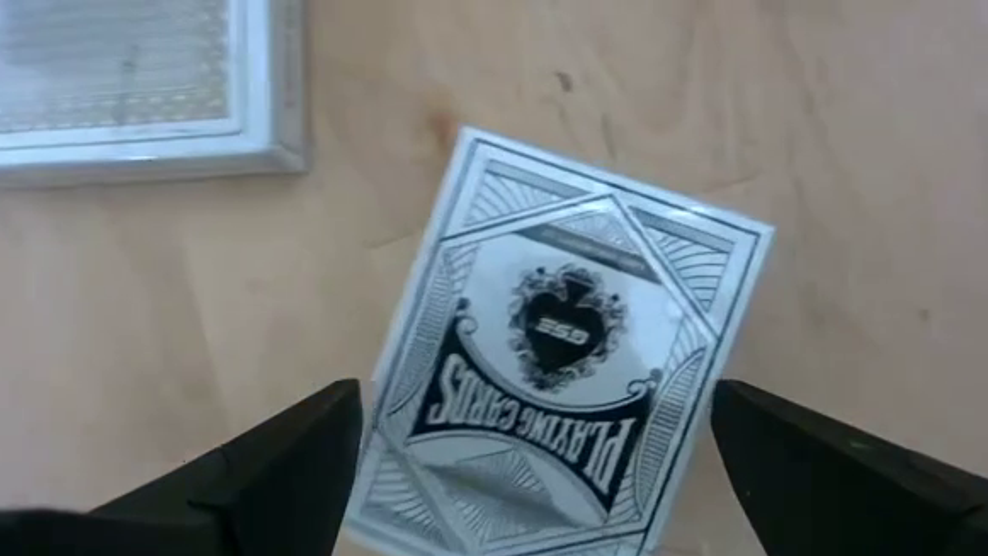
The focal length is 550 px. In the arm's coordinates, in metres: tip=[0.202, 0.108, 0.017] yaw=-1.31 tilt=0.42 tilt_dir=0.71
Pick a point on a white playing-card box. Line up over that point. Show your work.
White playing-card box: pixel (553, 364)
Where the gripper would land: (543, 397)
Gap right in the picture: about 0.003 m
Gap up in the picture: about 0.007 m
Picture right, in the arm's axes = (cos(yaw), sin(yaw)) = (cos(-1.31), sin(-1.31)) = (0.258, -0.966)
Picture up, in the arm's axes = (-sin(yaw), cos(yaw)) = (0.966, 0.258)
Move = gap right * picture right + gap up * picture up = 0.003 * (0.258, -0.966) + 0.007 * (0.966, 0.258) = (0.008, -0.001) m
Goal = tip + move = (0.202, 0.108) + (0.008, -0.001) = (0.210, 0.107) m
Length of the move = sqrt(0.008^2 + (-0.001)^2) = 0.008 m
Lined up before the move (within 0.02 m)? 0.008 < 0.02, so yes
